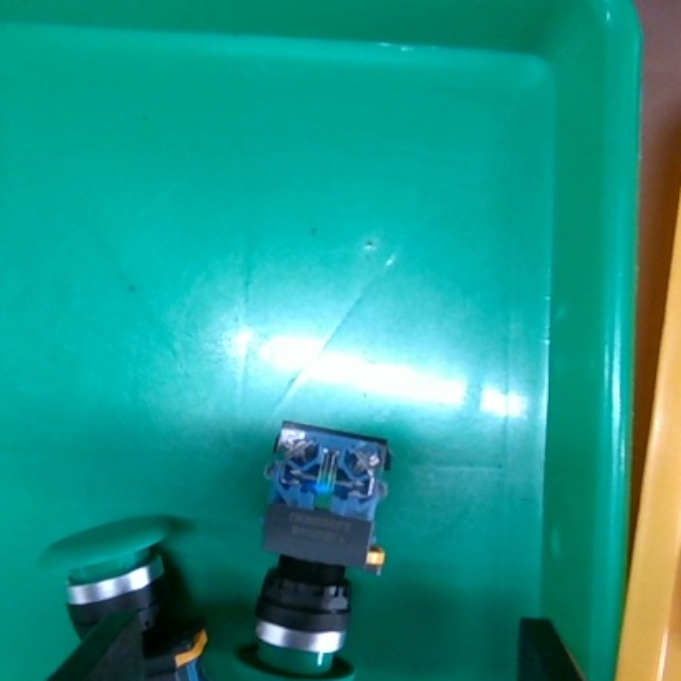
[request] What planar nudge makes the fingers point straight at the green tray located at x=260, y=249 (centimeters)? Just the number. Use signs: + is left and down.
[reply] (+2.9, -10.5)
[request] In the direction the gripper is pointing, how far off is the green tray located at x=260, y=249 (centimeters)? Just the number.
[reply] 7.1
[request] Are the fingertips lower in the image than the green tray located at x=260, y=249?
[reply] yes
